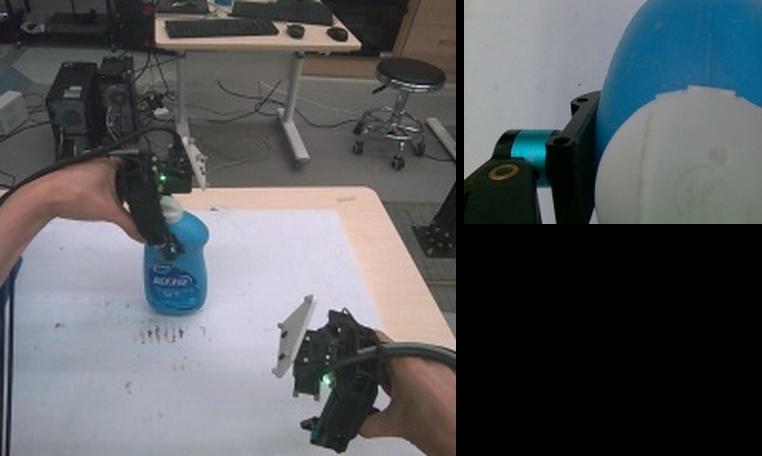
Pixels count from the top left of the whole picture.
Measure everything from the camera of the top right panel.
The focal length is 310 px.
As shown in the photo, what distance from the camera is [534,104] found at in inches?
10.85

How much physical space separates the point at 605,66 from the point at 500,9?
104 mm

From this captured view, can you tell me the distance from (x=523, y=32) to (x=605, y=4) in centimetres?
7.4

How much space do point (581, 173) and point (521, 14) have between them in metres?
0.226

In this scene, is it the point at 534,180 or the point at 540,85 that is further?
the point at 540,85

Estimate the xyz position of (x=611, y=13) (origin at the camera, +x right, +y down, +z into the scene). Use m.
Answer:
(0.000, -0.081, 0.257)

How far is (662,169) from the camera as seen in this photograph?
60mm

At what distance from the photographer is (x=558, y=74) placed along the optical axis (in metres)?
0.270

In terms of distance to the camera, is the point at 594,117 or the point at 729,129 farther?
the point at 594,117

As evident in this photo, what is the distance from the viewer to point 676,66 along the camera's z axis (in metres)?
0.076

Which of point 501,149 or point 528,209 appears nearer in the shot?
point 528,209

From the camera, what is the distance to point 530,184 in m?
0.072

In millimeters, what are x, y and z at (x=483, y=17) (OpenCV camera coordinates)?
(-109, -81, 284)

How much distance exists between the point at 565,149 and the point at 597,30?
196 millimetres

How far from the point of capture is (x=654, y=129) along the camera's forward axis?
0.209 ft

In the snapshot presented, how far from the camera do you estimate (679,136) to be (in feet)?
0.201

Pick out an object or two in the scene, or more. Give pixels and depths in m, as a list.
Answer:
- white cap [702,186]: 0.057 m

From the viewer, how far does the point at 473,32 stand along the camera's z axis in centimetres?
28.6
